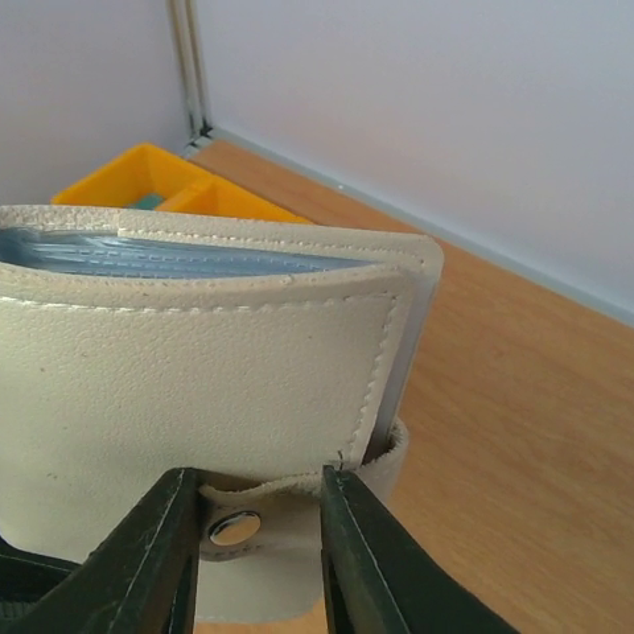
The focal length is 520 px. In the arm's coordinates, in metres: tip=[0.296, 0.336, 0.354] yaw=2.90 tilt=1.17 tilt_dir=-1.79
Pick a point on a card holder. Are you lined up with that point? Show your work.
Card holder: pixel (255, 370)
Spot straight below the gripper: (259, 497)
Offset right in the picture ≈ 0.001 m
Offset up in the picture ≈ 0.009 m
Picture right, in the arm's axes = (cos(yaw), sin(yaw)) = (cos(2.90), sin(2.90)) = (-0.971, 0.239)
Picture up, in the arm's axes = (-sin(yaw), cos(yaw)) = (-0.239, -0.971)
Move = offset right × picture right + offset up × picture up = 0.001 × (-0.971, 0.239) + 0.009 × (-0.239, -0.971) = (-0.003, -0.008) m
New position = tip + move = (0.296, 0.336) + (-0.003, -0.008) = (0.293, 0.328) m
Length of the move = √((-0.003)² + (-0.008)²) = 0.009 m
Lined up (within 0.02 m)? 0.009 < 0.02, so yes
